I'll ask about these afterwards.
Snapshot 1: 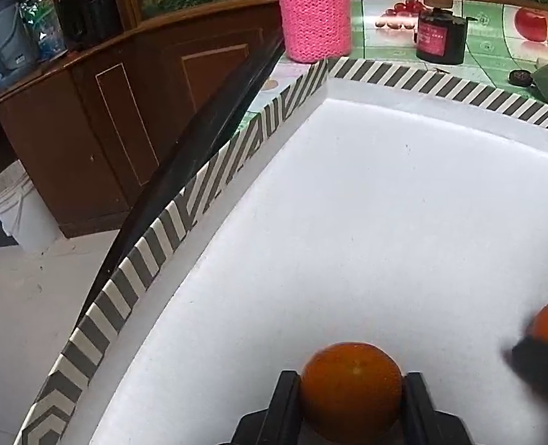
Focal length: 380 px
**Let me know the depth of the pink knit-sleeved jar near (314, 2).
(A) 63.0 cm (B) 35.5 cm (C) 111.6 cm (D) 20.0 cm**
(B) 35.5 cm

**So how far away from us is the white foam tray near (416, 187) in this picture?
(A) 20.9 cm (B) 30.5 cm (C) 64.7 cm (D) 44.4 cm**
(A) 20.9 cm

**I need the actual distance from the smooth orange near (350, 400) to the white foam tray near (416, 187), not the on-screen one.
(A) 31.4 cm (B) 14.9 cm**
(B) 14.9 cm

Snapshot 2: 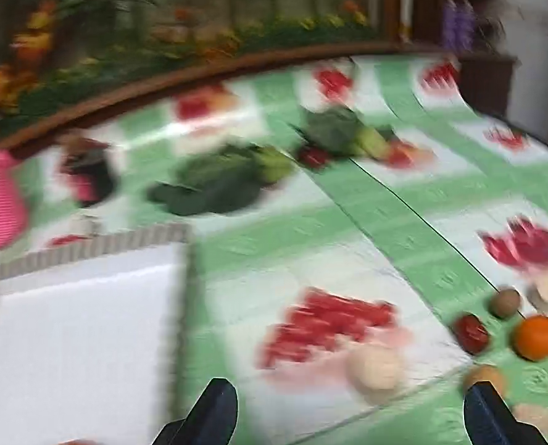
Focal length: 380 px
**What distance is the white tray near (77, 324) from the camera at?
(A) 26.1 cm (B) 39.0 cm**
(A) 26.1 cm

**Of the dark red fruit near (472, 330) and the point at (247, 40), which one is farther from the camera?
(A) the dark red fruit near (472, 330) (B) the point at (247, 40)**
(B) the point at (247, 40)

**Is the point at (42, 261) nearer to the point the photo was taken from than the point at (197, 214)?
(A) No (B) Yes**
(B) Yes

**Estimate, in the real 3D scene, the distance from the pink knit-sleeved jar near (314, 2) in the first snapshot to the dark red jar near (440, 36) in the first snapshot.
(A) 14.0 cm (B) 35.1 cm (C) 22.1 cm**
(A) 14.0 cm

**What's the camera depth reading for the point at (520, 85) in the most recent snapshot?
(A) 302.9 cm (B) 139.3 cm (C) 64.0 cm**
(B) 139.3 cm

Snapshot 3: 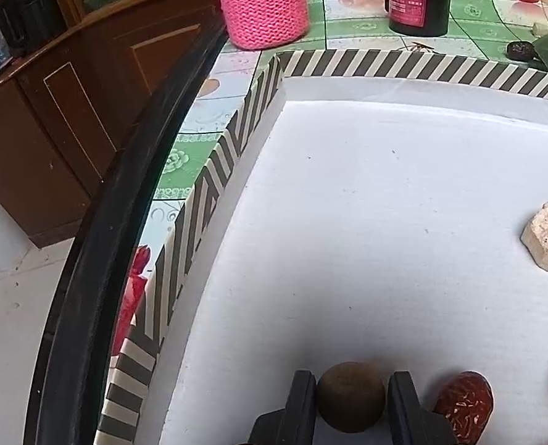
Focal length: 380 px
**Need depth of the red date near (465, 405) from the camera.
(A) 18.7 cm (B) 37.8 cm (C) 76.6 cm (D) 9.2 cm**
(D) 9.2 cm

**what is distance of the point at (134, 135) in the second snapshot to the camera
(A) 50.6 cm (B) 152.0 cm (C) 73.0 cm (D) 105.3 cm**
(A) 50.6 cm

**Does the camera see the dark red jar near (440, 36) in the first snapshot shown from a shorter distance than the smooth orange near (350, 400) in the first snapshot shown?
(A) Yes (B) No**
(B) No

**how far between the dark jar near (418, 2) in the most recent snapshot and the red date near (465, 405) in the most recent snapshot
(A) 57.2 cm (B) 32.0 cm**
(B) 32.0 cm

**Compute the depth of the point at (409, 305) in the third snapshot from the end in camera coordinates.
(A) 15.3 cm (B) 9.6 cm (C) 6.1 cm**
(A) 15.3 cm

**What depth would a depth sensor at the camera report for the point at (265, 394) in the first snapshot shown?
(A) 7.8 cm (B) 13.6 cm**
(B) 13.6 cm

